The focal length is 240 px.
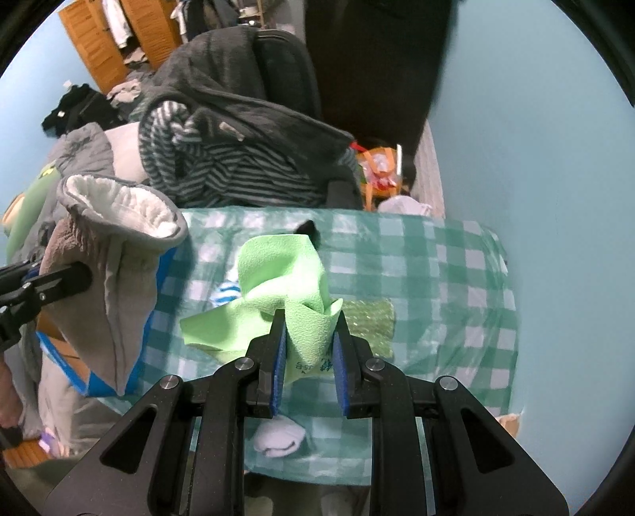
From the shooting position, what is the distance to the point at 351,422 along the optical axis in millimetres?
250

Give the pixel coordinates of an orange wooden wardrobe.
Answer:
(99,43)

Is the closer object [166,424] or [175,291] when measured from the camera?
[166,424]

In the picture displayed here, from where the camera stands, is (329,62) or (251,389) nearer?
(251,389)

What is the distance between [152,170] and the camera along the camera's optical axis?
1.624 ft

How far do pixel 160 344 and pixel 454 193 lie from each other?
30.50 inches

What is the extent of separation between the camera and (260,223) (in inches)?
14.51

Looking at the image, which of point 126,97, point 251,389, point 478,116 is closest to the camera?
point 251,389

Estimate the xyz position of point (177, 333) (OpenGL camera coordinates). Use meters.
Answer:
(-0.193, -0.113, -0.316)

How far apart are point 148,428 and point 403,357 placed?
0.956 feet

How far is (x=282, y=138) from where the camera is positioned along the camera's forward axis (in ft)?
1.389

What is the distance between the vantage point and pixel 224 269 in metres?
0.347

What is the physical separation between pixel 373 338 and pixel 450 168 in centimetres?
62.1

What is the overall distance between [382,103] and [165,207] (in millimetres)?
969

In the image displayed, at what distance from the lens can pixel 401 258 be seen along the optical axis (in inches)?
12.81

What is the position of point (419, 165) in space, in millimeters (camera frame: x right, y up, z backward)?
(499, 408, -958)

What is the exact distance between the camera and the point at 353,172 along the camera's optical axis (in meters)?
0.510

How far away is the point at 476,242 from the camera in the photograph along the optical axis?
318mm
